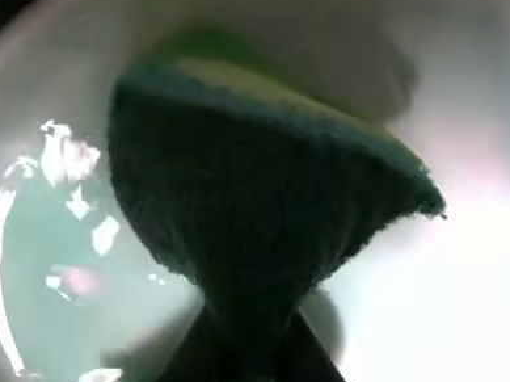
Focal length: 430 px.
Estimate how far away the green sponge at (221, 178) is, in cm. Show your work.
Actual size ≈ 5.4 cm
Edge pixels: (119, 79), (324, 279)
Size in pixels = √((324 - 119)² + (279 - 79)²) = 286 px
Depth = focal length · actual size / size in pixels = 430 · 5.4 / 286 = 8.1 cm
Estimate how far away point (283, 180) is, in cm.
7.6
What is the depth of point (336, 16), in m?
0.081
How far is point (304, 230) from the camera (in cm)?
7.7
